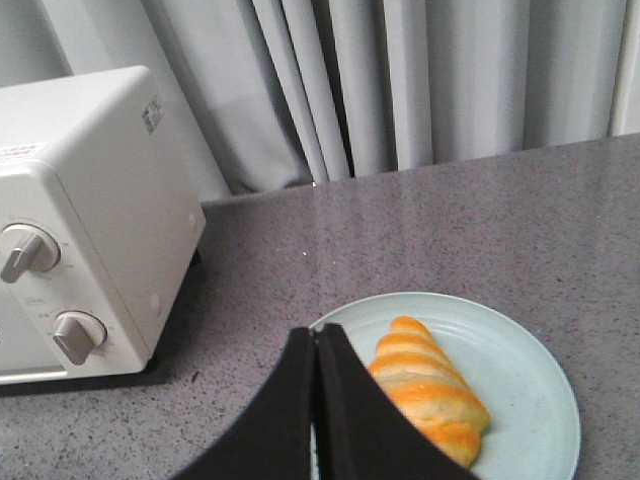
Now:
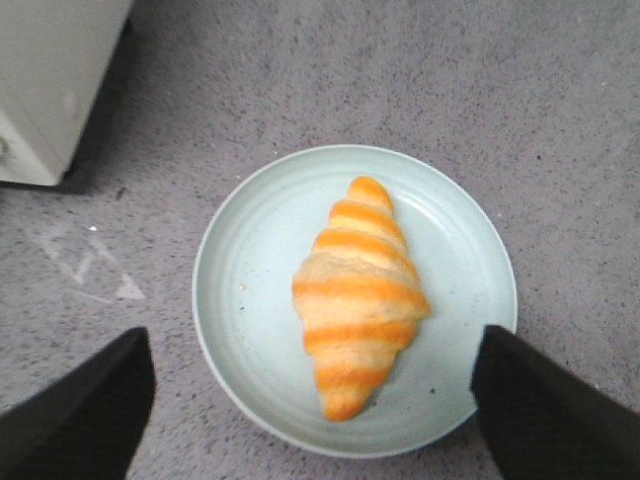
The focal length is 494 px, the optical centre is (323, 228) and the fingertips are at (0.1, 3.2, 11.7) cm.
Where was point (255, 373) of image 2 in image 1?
out of view
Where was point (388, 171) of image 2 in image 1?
[422, 312]
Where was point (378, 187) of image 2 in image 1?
[414, 321]
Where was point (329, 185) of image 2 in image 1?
[372, 332]
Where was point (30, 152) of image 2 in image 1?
[125, 337]
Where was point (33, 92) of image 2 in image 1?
[130, 290]
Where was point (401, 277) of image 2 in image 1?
[447, 381]
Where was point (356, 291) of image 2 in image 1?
[406, 397]
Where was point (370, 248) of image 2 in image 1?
[412, 361]
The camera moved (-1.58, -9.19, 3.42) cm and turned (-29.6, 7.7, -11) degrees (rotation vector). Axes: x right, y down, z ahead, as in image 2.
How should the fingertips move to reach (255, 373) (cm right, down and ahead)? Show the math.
In image 1: out of view, so can't triangulate
Depth ≈ 30.5 cm
Right of the camera = (x - centre x) × depth / focal length = (255 - 323) × 30.5 / 494 = -4.2 cm
Down from the camera = (y - centre y) × depth / focal length = (373 - 228) × 30.5 / 494 = 9.0 cm
From the fingertips = (right, down, depth) - fingertips = (-4.2, 9.0, 30.5) - (0.1, 3.2, 11.7) = (-4.3, 5.8, 18.8) cm
Between the fingers? no
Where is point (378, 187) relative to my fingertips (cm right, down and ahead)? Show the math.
In image 1: (414, 321)
Lens distortion: small
Corrected for the turn = (414, 321) rotated by (29.6, -7.7, 11) degrees = (353, 70)
Disparity in y = 70 - 187 = -117 px
Pixels from centre = 70 - 228 = -158 px
Depth = (focal length × move down - pixels from centre × move ahead) / disparity = (494 × (-9.19) - (-158) × 3.42) / (-117) = (-4539.86 - (-540.36)) / (-117) = -3999.5 / (-117) = 34.2 cm
Right of the camera = (x - centre x) × depth / focal length = (378 - 323) × 34.2 / 494 = 3.8 cm
Down from the camera = (y - centre y) × depth / focal length = (187 - 228) × 34.2 / 494 = -2.8 cm
From the fingertips = (right, down, depth) - fingertips = (3.8, -2.8, 34.2) - (0.1, 3.2, 11.7) = (3.7, -6.0, 22.5) cm
Between the fingers? no
